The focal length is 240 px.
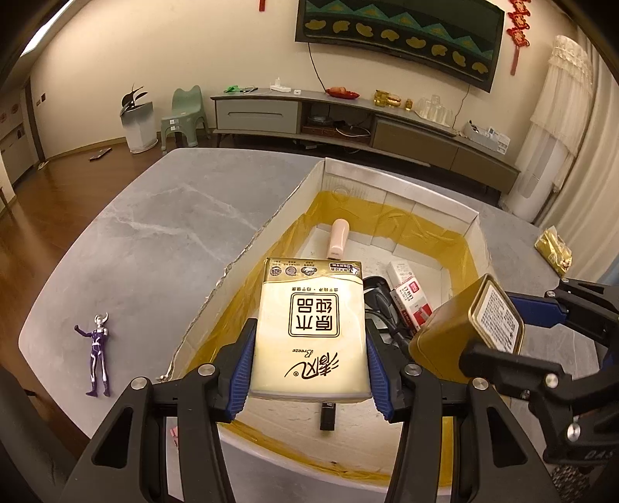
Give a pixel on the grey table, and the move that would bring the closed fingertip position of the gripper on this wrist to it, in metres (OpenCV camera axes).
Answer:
[155,232], offset (-0.250, -0.083, 0.196)

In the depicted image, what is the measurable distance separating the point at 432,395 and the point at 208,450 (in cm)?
6.6

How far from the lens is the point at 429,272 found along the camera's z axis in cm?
31.6

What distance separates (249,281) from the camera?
18.7cm

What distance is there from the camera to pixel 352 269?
0.401 feet

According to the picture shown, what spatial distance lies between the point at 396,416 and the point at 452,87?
6.341ft

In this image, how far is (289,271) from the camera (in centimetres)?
12.0

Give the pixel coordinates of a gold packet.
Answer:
[554, 251]

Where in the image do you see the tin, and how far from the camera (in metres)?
(467, 329), 0.090 metres

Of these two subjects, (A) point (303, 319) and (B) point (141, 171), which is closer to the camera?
(A) point (303, 319)

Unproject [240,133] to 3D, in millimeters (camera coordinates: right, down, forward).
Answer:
(-472, -882, 1410)

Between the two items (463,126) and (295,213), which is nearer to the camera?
(295,213)

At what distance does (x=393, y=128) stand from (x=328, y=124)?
0.437m

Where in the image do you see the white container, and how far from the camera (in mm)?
(391, 185), 266 mm

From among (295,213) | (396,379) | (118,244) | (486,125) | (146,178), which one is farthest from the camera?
(486,125)

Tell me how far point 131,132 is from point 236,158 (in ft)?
6.016

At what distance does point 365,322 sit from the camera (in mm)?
109

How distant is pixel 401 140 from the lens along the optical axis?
1.246 m

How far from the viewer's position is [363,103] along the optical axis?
123.1 centimetres

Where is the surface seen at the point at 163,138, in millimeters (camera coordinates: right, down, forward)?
(-1114, -940, 1379)

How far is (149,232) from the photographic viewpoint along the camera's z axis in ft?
1.067
